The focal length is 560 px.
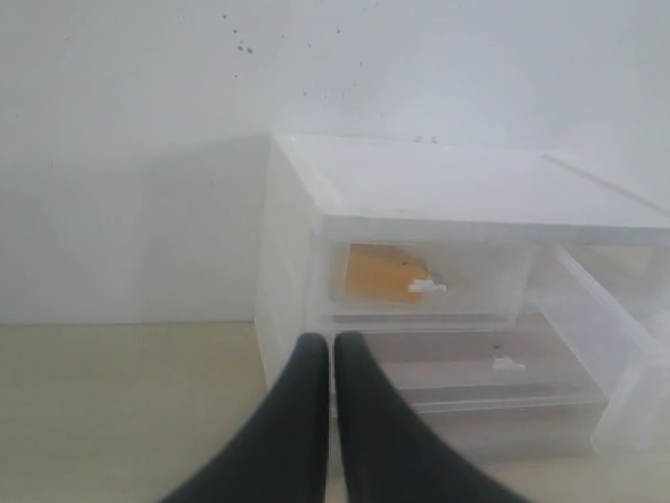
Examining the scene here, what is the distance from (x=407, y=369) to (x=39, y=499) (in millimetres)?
282

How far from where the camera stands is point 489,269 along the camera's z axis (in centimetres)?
44.2

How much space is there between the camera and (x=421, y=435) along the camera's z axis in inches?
3.09

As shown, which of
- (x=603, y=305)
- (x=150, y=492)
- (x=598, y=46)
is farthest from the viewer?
(x=598, y=46)

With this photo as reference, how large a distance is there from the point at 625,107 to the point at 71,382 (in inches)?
25.56

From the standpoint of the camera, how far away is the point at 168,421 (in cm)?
48.3

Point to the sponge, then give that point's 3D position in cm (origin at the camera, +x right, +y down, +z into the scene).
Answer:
(383, 274), at (3.6, 1.7, 41.8)

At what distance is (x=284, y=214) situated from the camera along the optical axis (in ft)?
1.553

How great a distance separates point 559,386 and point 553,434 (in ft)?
0.167

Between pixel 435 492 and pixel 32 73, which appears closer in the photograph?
pixel 435 492

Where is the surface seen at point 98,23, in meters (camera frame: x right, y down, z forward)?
(-0.204, -0.197, 0.477)

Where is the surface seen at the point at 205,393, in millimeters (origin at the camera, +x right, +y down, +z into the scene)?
(-120, 130, 524)

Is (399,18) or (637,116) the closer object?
(399,18)

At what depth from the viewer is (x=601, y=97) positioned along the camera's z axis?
631 mm

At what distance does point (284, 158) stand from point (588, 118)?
37.5cm

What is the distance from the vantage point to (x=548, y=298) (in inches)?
18.31

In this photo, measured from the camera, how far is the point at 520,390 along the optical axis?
1.613ft

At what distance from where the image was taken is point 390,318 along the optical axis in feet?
1.402
